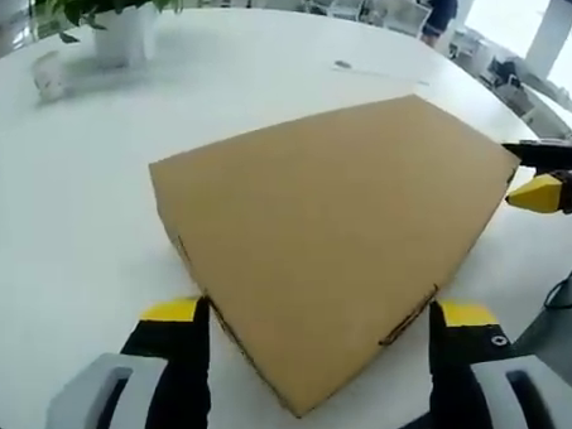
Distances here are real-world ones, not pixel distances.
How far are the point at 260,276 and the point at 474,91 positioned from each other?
3.033 feet

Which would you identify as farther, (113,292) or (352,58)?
(352,58)

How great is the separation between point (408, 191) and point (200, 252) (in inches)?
4.76

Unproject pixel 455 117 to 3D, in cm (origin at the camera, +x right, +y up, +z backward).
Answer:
(18.3, 10.3, -23.6)

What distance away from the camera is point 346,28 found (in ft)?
2.598

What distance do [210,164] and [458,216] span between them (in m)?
0.153

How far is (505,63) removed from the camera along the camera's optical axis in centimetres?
286.4

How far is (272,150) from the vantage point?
16.3 cm

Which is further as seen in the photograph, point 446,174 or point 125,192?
point 125,192

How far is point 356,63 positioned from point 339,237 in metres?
0.575

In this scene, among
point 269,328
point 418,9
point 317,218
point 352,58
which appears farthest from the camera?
point 418,9

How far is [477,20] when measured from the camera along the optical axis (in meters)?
3.156

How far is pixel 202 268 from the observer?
10.9cm

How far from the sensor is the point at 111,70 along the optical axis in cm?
39.7

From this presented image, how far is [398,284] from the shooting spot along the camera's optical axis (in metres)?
0.107

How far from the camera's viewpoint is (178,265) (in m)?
0.208

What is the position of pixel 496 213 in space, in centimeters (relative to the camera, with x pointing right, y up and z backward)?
(30.4, -0.6, -30.2)

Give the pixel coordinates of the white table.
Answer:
(41,188)
